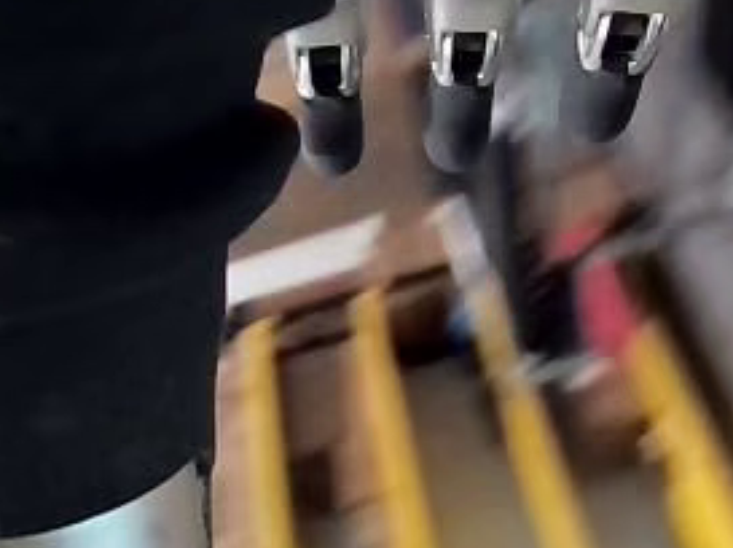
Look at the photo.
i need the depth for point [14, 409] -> 6.1 centimetres
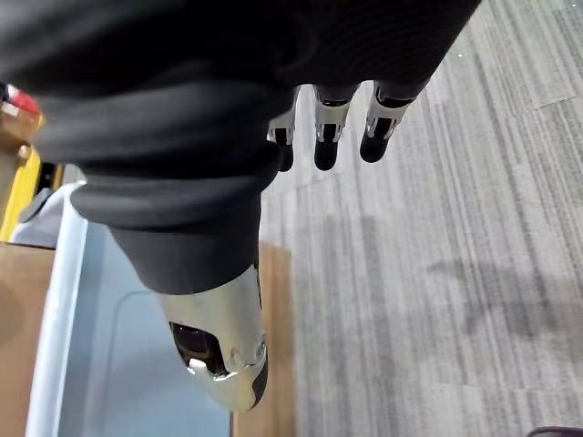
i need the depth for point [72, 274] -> 30.9 centimetres
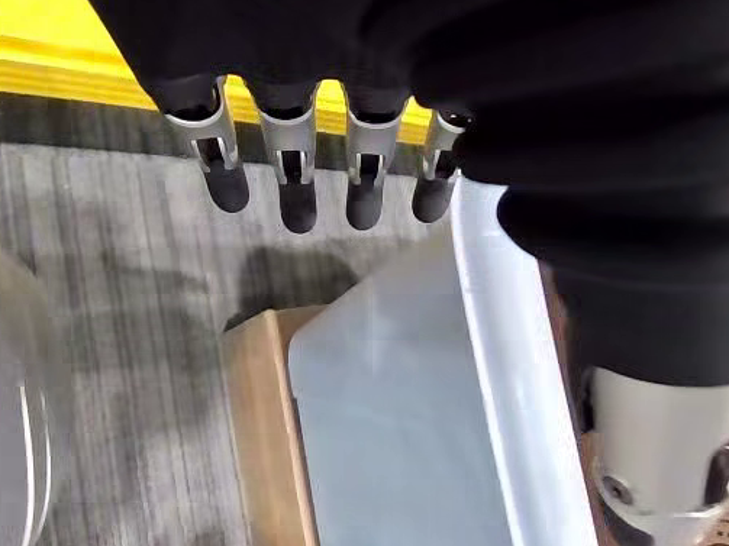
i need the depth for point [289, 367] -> 48.2 centimetres
